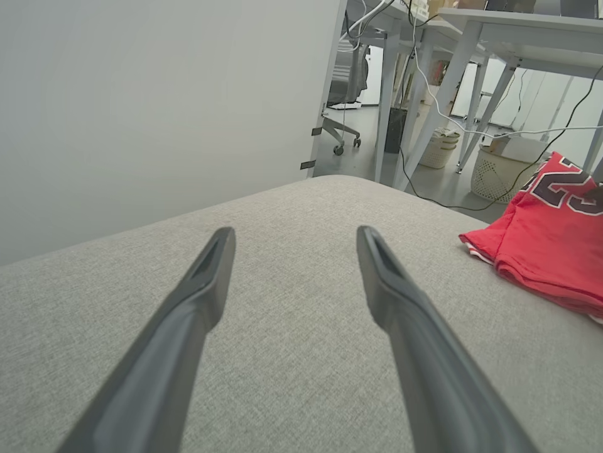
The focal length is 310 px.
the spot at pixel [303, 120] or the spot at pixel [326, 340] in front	spot at pixel [326, 340]
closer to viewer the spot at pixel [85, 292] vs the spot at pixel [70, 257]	spot at pixel [85, 292]
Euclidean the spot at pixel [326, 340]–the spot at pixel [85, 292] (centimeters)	18.4
